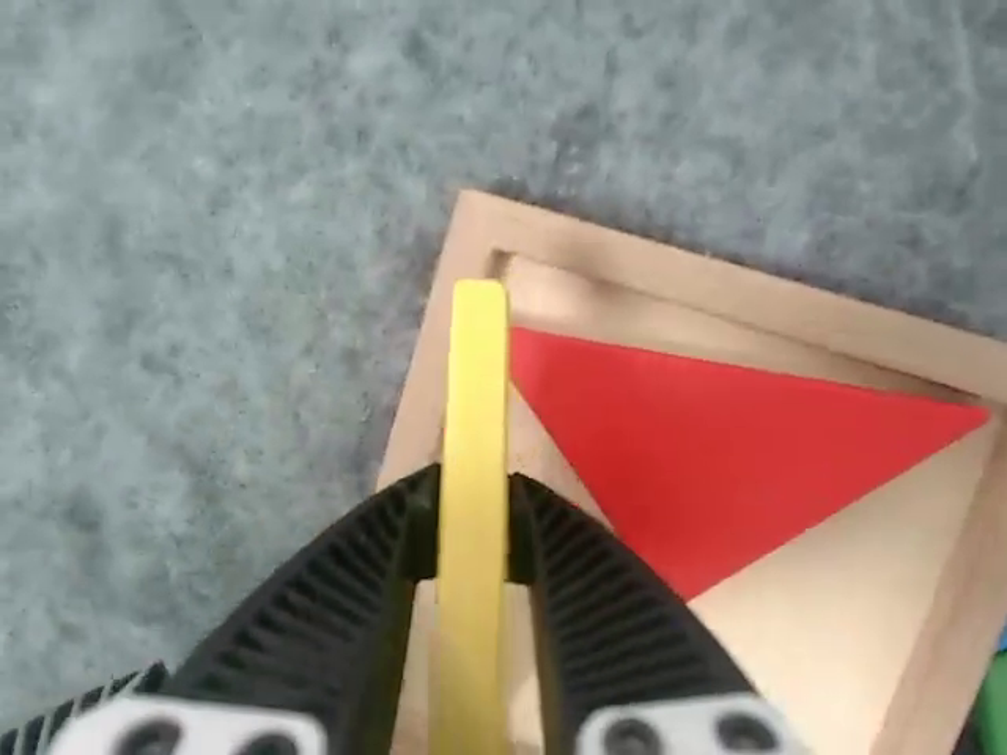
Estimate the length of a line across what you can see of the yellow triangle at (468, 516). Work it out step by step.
True size ≈ 1.1 cm
Edge pixels: (438, 516), (507, 516)
Size in pixels = 507 - 438 = 69 px
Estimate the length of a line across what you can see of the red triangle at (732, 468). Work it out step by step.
True size ≈ 4.1 cm
Edge pixels: (713, 583), (750, 370)
Size in pixels = sqrt((750 - 713)^2 + (583 - 370)^2) = 216 px
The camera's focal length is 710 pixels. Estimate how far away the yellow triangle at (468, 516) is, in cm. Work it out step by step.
Distance from the camera = focal length * true size / size in pixels = 710 * 1.1 / 69 = 11.3 cm
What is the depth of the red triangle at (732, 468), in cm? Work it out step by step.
Distance from the camera = focal length * true size / size in pixels = 710 * 4.1 / 216 = 13.5 cm
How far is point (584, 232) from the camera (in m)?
0.135
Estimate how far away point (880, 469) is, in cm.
12.9
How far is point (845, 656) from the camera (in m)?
0.141
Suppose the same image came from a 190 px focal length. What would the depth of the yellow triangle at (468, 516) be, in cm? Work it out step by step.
Distance from the camera = focal length * true size / size in pixels = 190 * 1.1 / 69 = 3.0 cm
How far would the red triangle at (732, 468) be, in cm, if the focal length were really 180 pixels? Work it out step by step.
Distance from the camera = focal length * true size / size in pixels = 180 * 4.1 / 216 = 3.4 cm
